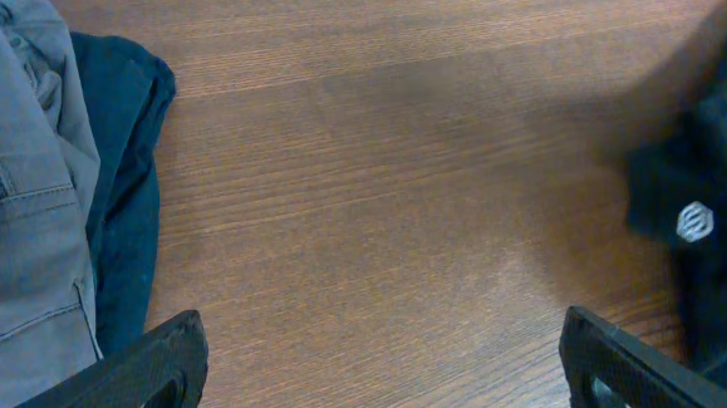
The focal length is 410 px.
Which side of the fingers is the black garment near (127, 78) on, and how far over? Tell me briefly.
Just about 16.2 cm left.
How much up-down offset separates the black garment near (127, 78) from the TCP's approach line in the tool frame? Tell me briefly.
About 2.2 cm up.
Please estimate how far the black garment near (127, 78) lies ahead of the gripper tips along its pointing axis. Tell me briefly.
Roughly 18.6 cm ahead of the tips.
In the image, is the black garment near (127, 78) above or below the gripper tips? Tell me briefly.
The black garment near (127, 78) appears above the gripper tips in the image.
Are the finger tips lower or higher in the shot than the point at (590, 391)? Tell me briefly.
The finger tips are higher in the shot.
